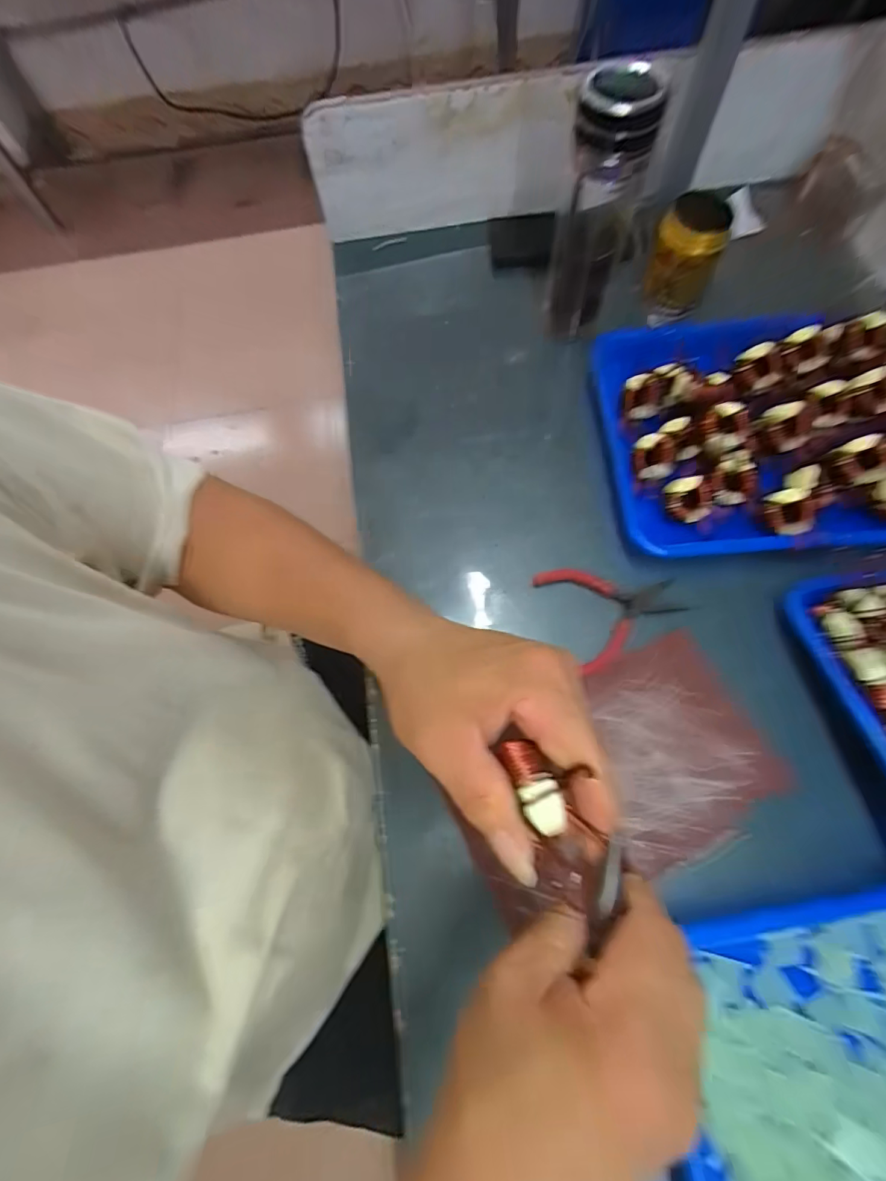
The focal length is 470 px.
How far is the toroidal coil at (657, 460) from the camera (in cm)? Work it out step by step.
Edge pixels: (654, 433), (654, 481)
Actual span ≈ 4.3 cm
Apparent span = 481 − 433 = 48 px
Depth = focal length × actual span ÷ apparent span = 470 × 4.3 ÷ 48 = 42.1 cm
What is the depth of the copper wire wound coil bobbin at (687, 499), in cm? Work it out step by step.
Edge pixels: (662, 499), (712, 499)
Actual span ≈ 4.3 cm
Apparent span = 712 − 662 = 50 px
Depth = focal length × actual span ÷ apparent span = 470 × 4.3 ÷ 50 = 40.4 cm
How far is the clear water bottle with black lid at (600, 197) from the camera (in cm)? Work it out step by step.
Edge pixels: (631, 58), (569, 336)
Actual span ≈ 26.1 cm
Apparent span = √((631 − 569)² + (336 − 58)²) = 285 px
Depth = focal length × actual span ÷ apparent span = 470 × 26.1 ÷ 285 = 43.0 cm
